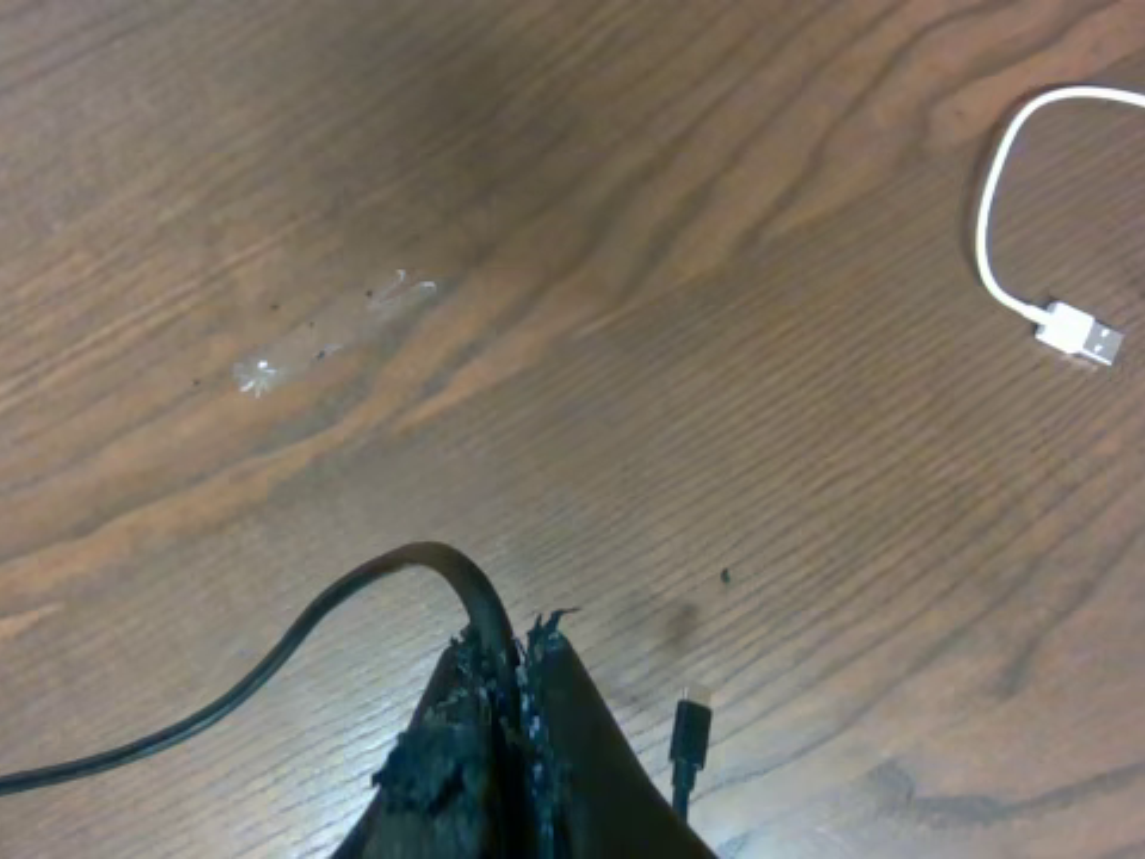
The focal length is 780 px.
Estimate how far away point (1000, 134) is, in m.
0.281
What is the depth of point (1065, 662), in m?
0.266
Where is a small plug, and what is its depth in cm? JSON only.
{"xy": [1072, 332], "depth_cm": 27.3}
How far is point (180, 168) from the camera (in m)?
0.297
